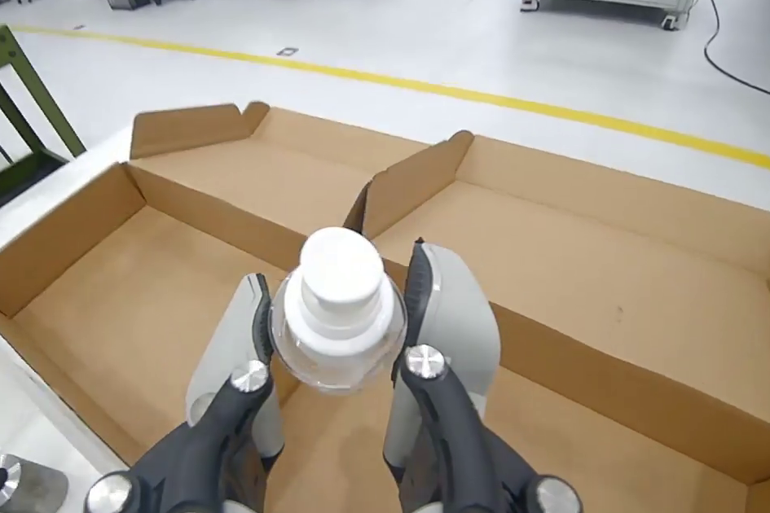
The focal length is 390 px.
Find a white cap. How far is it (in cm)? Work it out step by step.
Location: (340, 296)
Opposite edges: (339, 227), (339, 357)
Apparent size = 357 - 227 = 130 px
Physical size ≈ 3.2 cm
Distance from the camera = focal length · physical size / apparent size = 390 · 3.2 / 130 = 9.6 cm
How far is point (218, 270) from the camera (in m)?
0.418
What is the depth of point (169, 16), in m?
3.346
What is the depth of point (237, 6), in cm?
325.4
